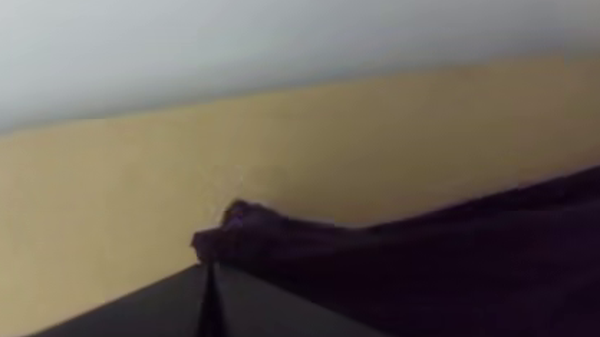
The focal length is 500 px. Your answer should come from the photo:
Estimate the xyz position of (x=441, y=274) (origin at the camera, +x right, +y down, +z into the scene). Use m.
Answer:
(0.078, 0.057, 0.259)

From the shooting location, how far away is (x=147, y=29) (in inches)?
16.08

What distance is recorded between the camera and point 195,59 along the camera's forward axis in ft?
1.470

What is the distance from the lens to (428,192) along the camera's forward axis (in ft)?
0.999

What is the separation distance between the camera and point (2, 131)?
0.400 meters

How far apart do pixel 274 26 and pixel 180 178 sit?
230 millimetres

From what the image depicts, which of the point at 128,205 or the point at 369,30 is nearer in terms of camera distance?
the point at 128,205

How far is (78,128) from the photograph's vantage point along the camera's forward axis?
31.2 centimetres

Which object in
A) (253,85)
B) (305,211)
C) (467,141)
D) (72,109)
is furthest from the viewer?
(253,85)

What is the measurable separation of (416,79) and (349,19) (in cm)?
11.9

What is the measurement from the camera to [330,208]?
28.4cm

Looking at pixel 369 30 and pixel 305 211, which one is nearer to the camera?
pixel 305 211

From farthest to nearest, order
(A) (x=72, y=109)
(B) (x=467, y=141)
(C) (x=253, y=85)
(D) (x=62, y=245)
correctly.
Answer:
(C) (x=253, y=85)
(A) (x=72, y=109)
(B) (x=467, y=141)
(D) (x=62, y=245)

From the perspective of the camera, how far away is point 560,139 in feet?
1.224

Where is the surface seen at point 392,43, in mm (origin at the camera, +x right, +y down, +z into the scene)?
(106, -137, 535)

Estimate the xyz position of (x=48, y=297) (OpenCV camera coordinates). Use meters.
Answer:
(-0.119, 0.064, 0.212)

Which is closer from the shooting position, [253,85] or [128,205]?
[128,205]

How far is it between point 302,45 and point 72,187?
0.291 m

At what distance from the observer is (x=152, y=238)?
0.250 m

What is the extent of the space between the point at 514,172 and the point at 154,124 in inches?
10.03

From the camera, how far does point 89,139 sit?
305 mm

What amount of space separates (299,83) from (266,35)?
71 millimetres

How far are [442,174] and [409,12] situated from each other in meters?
0.266
